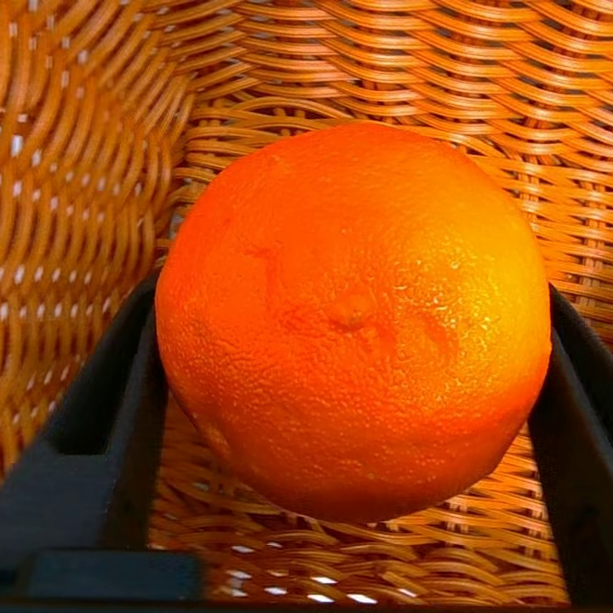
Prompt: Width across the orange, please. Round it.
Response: Around 7 centimetres.

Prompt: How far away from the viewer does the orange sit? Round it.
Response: Around 8 centimetres.

